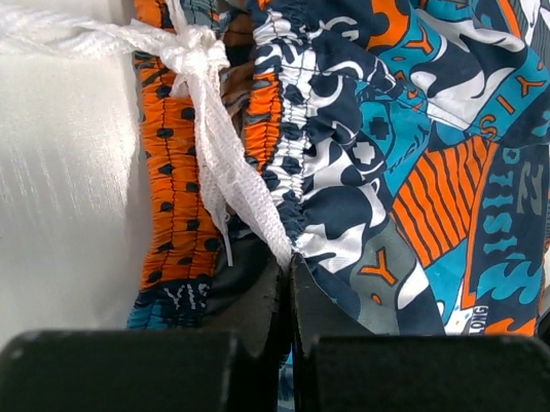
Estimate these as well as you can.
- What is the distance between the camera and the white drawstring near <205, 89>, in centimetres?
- 13.2 centimeters
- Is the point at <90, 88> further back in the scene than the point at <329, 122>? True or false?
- False
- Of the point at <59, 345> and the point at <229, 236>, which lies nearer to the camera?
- The point at <59, 345>
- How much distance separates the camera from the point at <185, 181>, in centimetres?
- 14.5 centimeters
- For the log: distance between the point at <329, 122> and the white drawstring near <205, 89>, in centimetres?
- 5.7 centimeters
